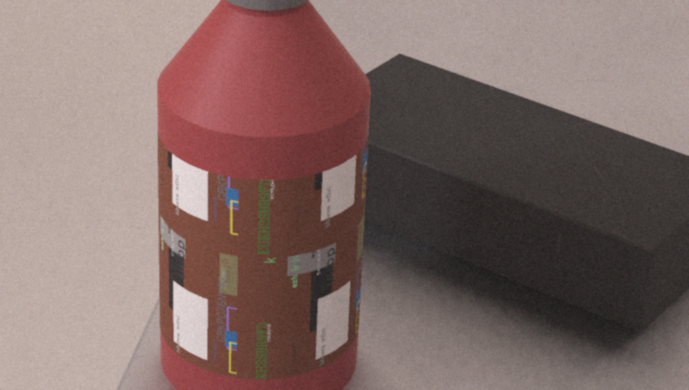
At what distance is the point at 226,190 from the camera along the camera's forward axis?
61.4cm

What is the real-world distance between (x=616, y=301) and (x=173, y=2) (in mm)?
1976

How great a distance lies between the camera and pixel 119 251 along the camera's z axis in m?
2.09

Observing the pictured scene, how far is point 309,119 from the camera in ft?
1.99

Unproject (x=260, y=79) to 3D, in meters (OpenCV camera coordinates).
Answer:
(-0.026, -0.036, 0.604)

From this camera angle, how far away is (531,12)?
93.8 cm

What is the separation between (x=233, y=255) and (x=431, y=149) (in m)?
0.14

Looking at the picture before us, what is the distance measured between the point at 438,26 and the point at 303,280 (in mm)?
312

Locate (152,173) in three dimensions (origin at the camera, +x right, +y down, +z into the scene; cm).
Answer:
(-21.9, -2.5, 223.9)

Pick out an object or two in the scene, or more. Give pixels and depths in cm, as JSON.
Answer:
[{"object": "box", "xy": [528, 191], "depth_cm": 72.2}]

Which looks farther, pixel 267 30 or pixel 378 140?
pixel 378 140

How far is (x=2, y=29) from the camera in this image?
254.3 cm

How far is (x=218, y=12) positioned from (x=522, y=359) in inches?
6.76

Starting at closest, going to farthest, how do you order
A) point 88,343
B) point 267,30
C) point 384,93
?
point 267,30, point 384,93, point 88,343

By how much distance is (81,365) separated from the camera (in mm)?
1915

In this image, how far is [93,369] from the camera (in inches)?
75.18

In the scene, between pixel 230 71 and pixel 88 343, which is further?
pixel 88 343

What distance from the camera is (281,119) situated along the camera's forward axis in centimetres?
60.4
